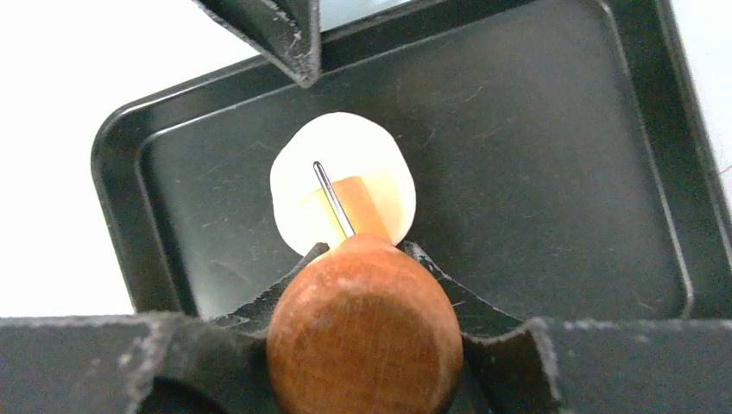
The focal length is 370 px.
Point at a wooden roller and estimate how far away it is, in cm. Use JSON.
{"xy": [364, 342], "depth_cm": 6.1}
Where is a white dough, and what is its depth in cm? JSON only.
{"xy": [339, 140], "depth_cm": 21.6}
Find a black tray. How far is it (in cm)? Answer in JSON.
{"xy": [526, 94], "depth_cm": 22.2}
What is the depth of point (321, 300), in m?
0.062
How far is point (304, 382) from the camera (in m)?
0.061
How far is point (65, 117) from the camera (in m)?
0.258
